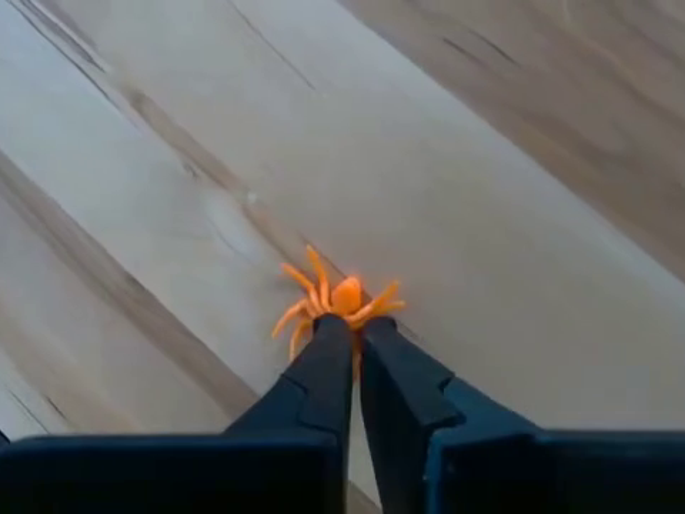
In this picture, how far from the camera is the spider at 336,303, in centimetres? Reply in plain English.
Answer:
Estimated at 11.2 centimetres.
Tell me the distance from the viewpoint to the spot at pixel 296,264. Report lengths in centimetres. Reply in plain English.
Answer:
The depth is 11.6 centimetres.
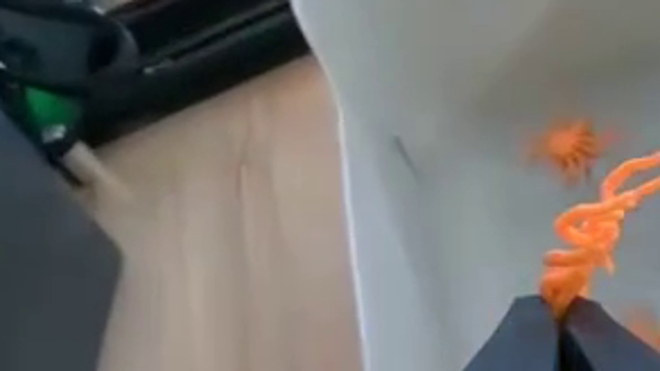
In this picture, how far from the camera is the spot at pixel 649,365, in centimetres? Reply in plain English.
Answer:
Estimated at 7.4 centimetres.
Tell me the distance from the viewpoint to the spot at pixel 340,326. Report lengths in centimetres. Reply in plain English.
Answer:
The depth is 23.8 centimetres.
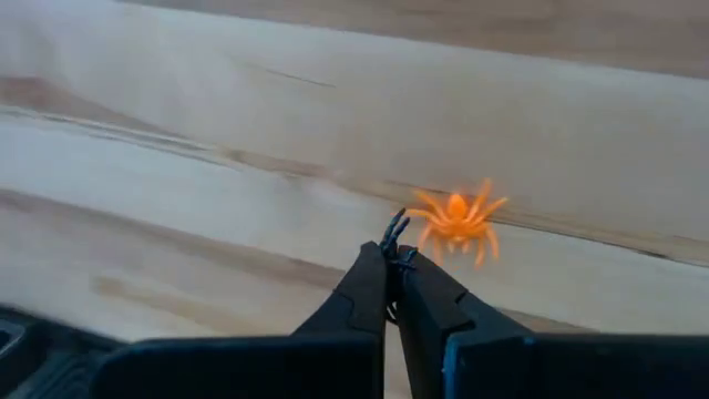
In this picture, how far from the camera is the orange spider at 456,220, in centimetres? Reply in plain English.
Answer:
Estimated at 12.6 centimetres.
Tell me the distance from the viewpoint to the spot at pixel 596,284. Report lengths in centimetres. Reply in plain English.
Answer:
The depth is 12.8 centimetres.
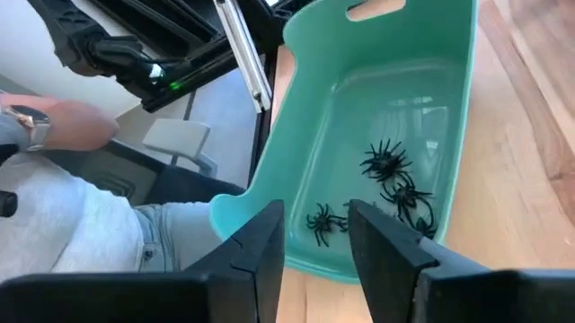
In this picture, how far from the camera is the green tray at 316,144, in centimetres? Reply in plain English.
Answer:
Estimated at 26.7 centimetres.
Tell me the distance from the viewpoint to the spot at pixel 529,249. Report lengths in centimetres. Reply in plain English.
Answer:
The depth is 15.9 centimetres.
